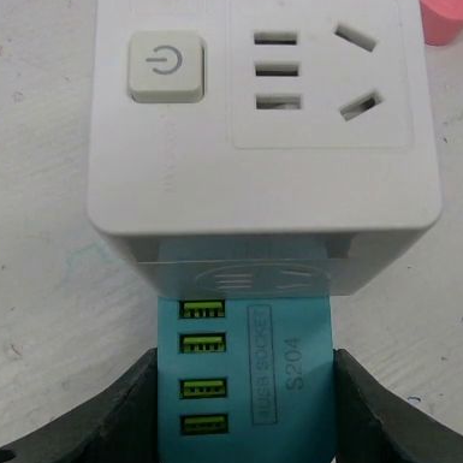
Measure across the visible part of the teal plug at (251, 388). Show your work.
Physical span ≈ 4.7 cm
Edges: (158, 391), (333, 387)
Span in the image = sqrt((333 - 158)^2 + (391 - 387)^2) = 175 px
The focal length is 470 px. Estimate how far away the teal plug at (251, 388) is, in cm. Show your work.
Distance = focal length * physical span / span in the image = 470 * 4.7 / 175 = 12.6 cm
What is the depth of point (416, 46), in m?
0.084
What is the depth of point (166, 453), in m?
0.120
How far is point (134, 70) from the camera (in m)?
0.077
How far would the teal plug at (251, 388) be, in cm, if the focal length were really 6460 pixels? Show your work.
Distance = focal length * physical span / span in the image = 6460 * 4.7 / 175 = 173.5 cm
